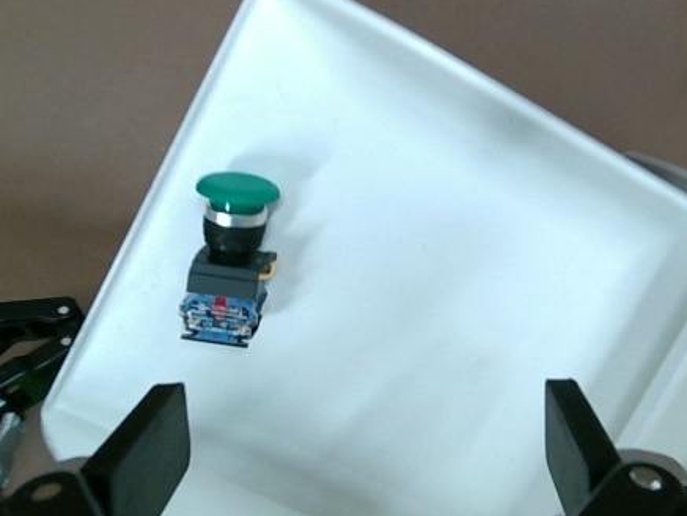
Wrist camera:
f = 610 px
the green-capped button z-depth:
26.1 centimeters
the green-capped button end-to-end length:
3.5 centimeters
